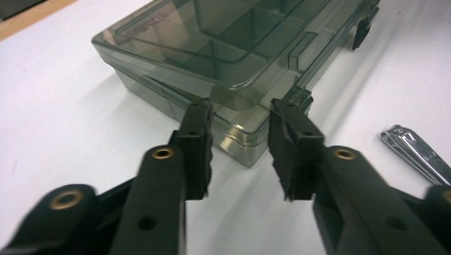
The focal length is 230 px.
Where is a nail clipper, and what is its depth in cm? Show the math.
Position in the image: (415, 154)
Edges: (411, 164), (427, 145)
Size in pixels = √((427 − 411)² + (164 − 145)²) = 25 px
Actual size ≈ 1.5 cm
Distance = focal length × actual size ÷ size in pixels = 230 × 1.5 ÷ 25 = 13.8 cm
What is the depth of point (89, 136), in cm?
16.8
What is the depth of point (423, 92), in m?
0.167
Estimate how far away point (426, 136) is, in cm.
14.6
